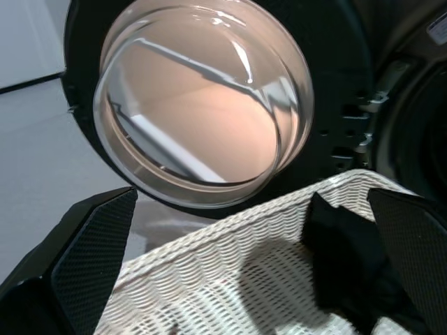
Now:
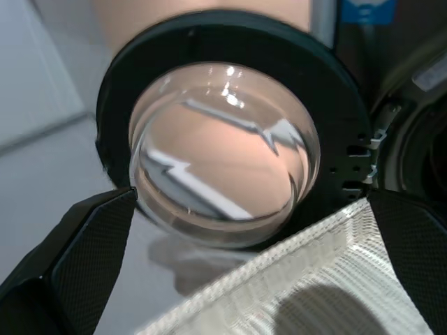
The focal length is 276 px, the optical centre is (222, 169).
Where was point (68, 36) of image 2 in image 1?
out of view
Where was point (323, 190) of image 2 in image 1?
[310, 156]
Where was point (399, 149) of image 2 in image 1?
[398, 116]
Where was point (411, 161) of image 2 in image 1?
[410, 131]
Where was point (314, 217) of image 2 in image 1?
[298, 186]
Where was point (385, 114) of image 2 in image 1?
[390, 73]
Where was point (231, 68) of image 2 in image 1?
out of view
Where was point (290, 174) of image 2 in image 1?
[276, 128]
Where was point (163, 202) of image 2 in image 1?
[133, 150]
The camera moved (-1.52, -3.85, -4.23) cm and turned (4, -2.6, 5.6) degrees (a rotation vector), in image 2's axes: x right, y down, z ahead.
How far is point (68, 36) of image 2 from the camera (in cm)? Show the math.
In image 1: out of view, so can't triangulate
Depth by eye ≈ 118.0 cm
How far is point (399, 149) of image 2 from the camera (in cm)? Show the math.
In image 1: (398, 116)
Lens distortion: small
Without the rotation = (398, 116) rotated by (-4, 2.6, -5.6) degrees = (408, 117)
Disparity in y = 117 − 149 = -32 px
Pixels from centre = 117 − 169 = -52 px
Depth = (focal length × move down − pixels from centre × move ahead) / disparity = (276 × (-3.85) − (-52) × (-4.23)) / (-32) = (-1062.6 − 219.96) / (-32) = -1282.56 / (-32) = 40.1 cm
